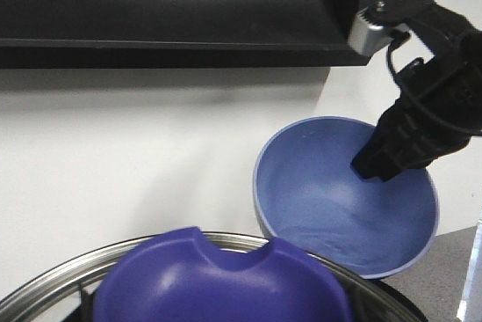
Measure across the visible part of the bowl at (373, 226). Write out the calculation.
True size ≈ 14.6 cm
Edges: (259, 156), (435, 229)
Size in pixels = sqrt((435 - 259)^2 + (229 - 156)^2) = 191 px
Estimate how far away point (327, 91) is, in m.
0.57
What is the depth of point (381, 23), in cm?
30.7
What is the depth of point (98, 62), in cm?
37.5
